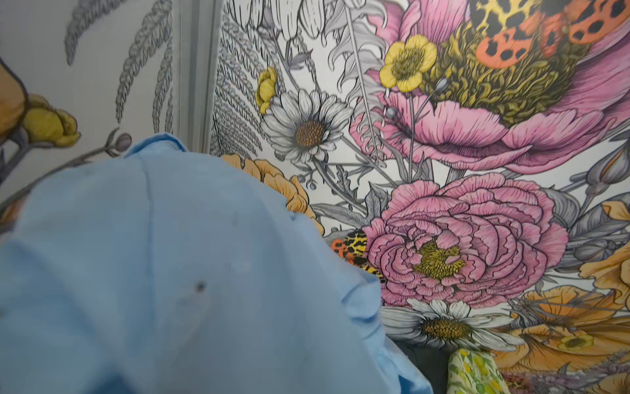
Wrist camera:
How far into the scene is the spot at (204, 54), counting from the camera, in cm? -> 29.4 cm
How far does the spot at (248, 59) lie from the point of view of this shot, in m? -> 0.298 m
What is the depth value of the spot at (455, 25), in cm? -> 24.8 cm
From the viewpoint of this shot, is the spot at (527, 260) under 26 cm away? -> nope
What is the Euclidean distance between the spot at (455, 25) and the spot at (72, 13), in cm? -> 35.2 cm
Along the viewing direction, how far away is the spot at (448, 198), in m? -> 0.359 m
